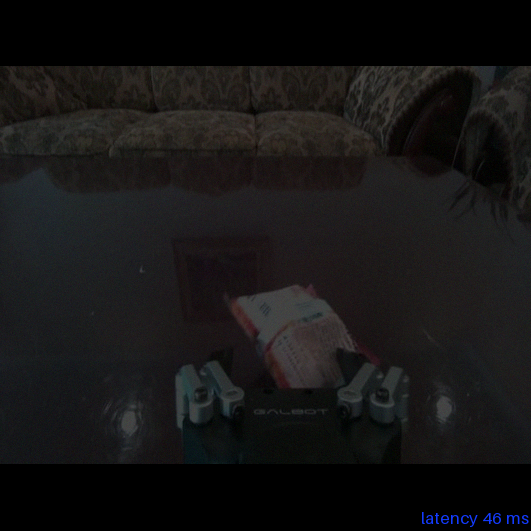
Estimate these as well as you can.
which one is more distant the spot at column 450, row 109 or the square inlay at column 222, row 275 Measured from the camera, the farther of the spot at column 450, row 109 and the square inlay at column 222, row 275 is the spot at column 450, row 109.
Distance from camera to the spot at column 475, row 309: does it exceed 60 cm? nope
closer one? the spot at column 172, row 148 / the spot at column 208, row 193 Of the spot at column 172, row 148 and the spot at column 208, row 193, the camera is closer to the spot at column 208, row 193.
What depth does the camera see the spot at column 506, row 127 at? In camera coordinates, the spot at column 506, row 127 has a depth of 85.2 cm.
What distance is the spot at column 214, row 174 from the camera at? Looking through the camera, the spot at column 214, row 174 is about 61.4 cm away.
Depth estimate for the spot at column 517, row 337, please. Seen from the camera, the spot at column 517, row 337 lies at a depth of 29.4 cm.
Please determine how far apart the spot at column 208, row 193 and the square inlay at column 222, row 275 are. In the real scene, the spot at column 208, row 193 and the square inlay at column 222, row 275 are separated by 22.6 cm, point to point.
